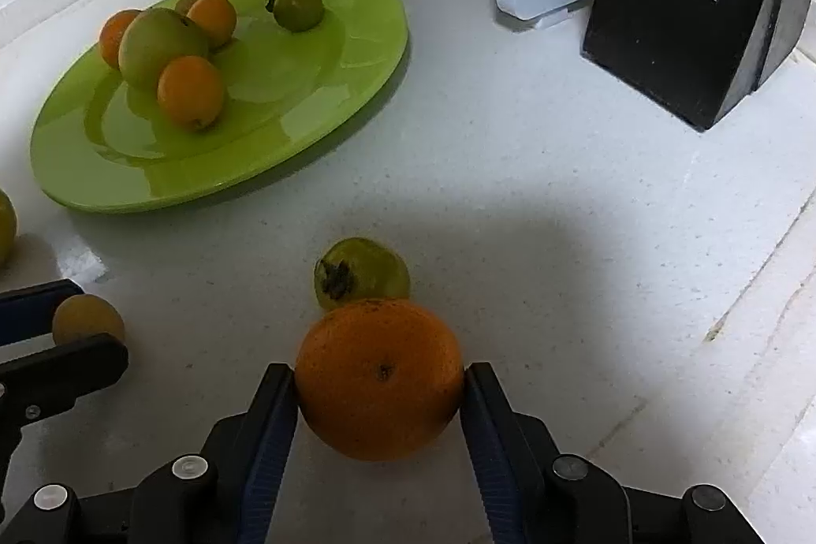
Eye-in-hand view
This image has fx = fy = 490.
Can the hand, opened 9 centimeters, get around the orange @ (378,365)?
yes
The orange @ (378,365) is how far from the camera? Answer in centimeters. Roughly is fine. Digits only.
11
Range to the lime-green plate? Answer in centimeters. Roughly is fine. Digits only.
22
